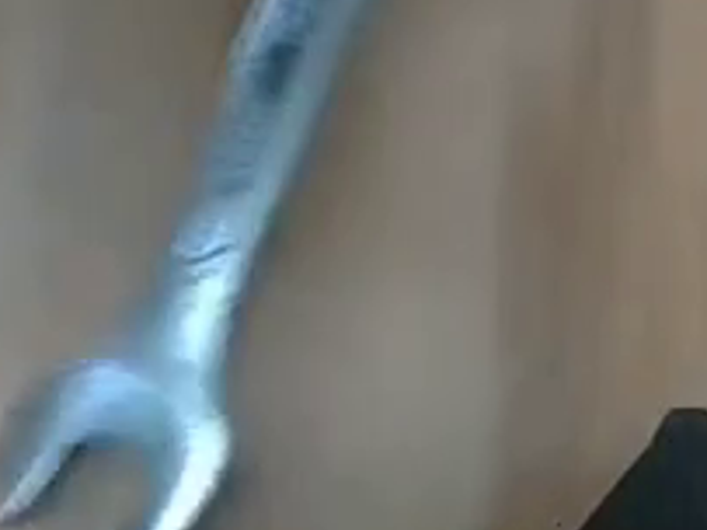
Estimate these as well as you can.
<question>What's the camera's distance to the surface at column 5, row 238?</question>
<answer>13.5 cm.</answer>
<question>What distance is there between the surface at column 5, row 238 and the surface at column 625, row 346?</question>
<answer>7.0 cm.</answer>
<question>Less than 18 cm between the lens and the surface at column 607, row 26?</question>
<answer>Yes.</answer>
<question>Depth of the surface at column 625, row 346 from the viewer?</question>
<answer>12.9 cm.</answer>
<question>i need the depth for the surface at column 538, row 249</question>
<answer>13.3 cm.</answer>
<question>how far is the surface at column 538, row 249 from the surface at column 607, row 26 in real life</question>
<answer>3.1 cm.</answer>
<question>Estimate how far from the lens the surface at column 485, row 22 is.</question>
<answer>14.0 cm.</answer>
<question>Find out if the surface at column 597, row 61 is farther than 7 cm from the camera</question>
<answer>Yes.</answer>
